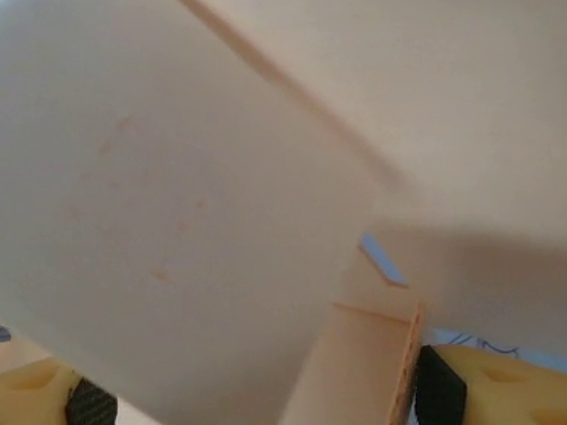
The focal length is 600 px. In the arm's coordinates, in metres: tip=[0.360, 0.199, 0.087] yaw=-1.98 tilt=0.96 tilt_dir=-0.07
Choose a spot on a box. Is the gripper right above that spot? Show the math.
Box: at (226, 165)
Going straight down, the gripper lands at: (267, 375)
Offset right in the image ≈ 0.013 m, after correcting for the viewing angle (in raw pixels, the point is left of the landing spot)
Offset up in the image ≈ 0.019 m
Image right, in the arm's axes = (cos(yaw), sin(yaw)) = (cos(-1.98), sin(-1.98)) = (-0.398, -0.917)
Image up, in the arm's axes = (-sin(yaw), cos(yaw)) = (0.917, -0.398)
Move = offset right · image right + offset up · image up = 0.013 · (-0.398, -0.917) + 0.019 · (0.917, -0.398) = (0.012, -0.019) m
New position = tip + move = (0.360, 0.199) + (0.012, -0.019) = (0.372, 0.180) m
Length of the move = √(0.012² + (-0.019)²) = 0.022 m
Lined up (within 0.02 m)? 0.022 ≥ 0.02, so no
